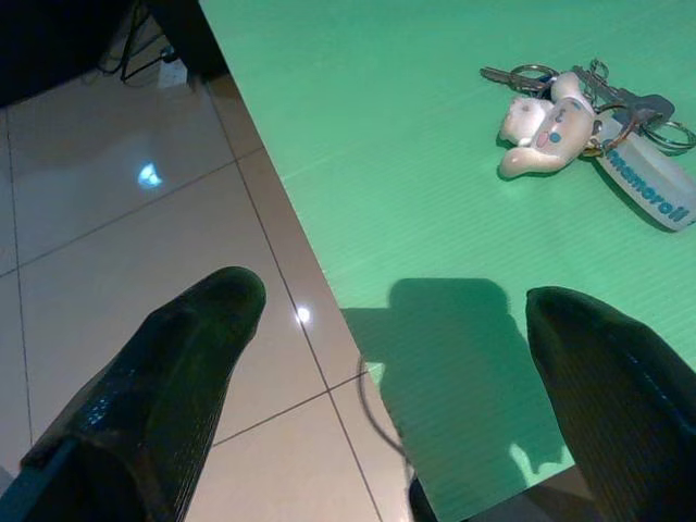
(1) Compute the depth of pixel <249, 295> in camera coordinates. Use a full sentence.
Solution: In camera coordinates, pixel <249, 295> has a depth of 97 mm.
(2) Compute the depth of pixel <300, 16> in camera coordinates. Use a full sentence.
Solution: In camera coordinates, pixel <300, 16> has a depth of 248 mm.
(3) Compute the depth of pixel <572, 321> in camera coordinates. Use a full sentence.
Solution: In camera coordinates, pixel <572, 321> has a depth of 83 mm.
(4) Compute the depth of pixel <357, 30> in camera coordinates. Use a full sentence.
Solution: In camera coordinates, pixel <357, 30> has a depth of 237 mm.
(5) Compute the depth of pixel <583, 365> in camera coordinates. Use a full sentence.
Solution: In camera coordinates, pixel <583, 365> has a depth of 78 mm.
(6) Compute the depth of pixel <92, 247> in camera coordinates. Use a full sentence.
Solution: In camera coordinates, pixel <92, 247> has a depth of 883 mm.
